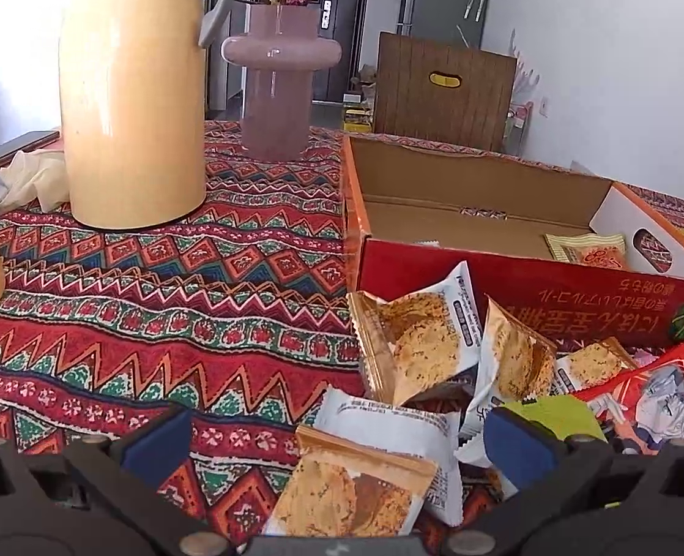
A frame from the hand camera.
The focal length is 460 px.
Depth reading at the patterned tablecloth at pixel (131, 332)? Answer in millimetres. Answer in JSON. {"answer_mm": 265}
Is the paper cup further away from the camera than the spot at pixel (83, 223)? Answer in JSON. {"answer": null}
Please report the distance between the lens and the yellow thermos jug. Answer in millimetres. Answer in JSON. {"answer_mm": 319}
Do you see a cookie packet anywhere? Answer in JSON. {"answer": true}
